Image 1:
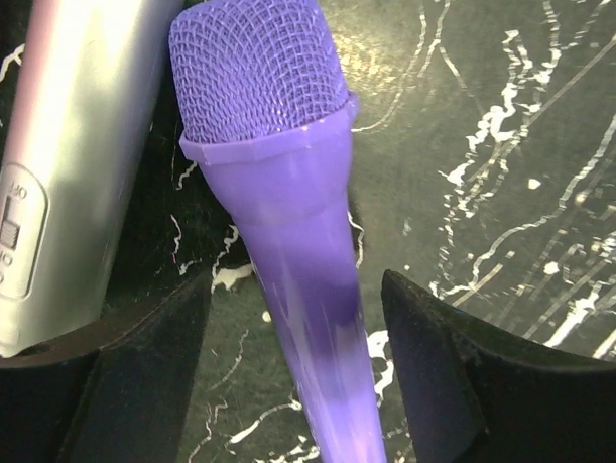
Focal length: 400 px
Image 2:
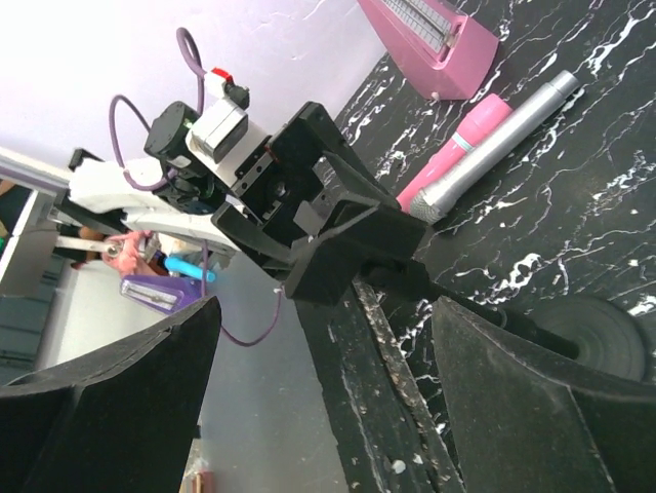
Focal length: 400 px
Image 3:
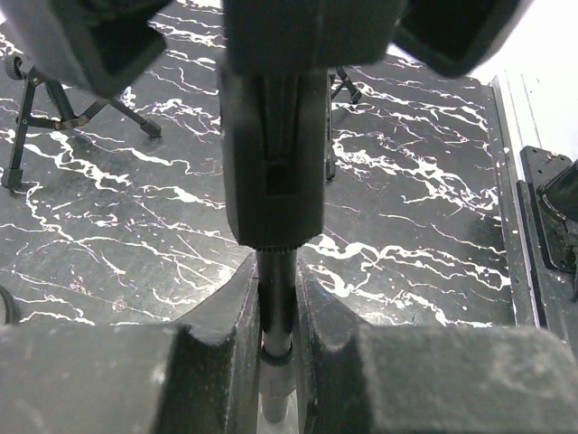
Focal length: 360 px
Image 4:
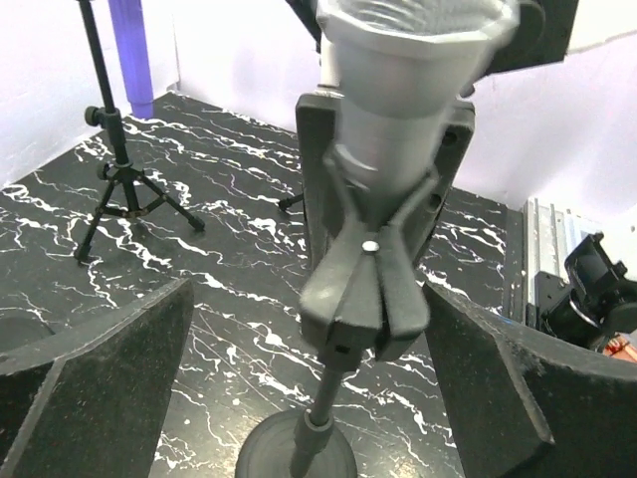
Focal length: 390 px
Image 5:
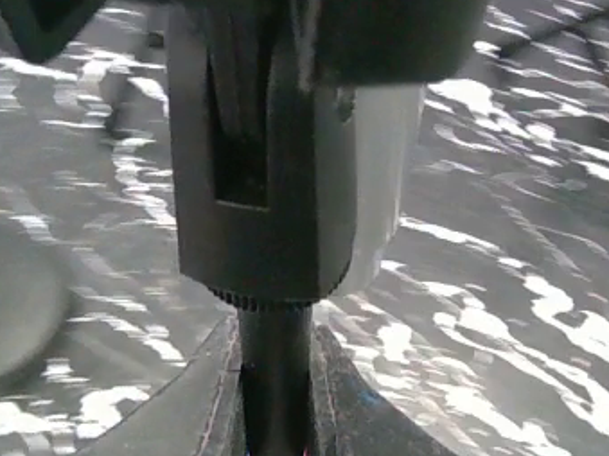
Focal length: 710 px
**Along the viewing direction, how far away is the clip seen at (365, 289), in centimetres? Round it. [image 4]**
13 cm.

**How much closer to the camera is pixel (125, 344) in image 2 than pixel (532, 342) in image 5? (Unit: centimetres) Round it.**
27 cm.

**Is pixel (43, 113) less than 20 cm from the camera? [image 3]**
No.

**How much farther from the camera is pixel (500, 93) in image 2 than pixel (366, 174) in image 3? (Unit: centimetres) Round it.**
10 cm.

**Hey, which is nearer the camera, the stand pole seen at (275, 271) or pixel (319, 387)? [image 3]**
Pixel (319, 387).

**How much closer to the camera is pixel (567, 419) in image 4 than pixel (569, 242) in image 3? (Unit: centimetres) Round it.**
34 cm.

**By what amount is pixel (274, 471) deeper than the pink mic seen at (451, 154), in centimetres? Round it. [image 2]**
12 cm.

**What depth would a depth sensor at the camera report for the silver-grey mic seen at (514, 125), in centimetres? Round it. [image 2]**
46 cm.

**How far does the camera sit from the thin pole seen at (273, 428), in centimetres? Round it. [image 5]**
11 cm.

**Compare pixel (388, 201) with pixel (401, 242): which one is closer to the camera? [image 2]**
Pixel (401, 242).

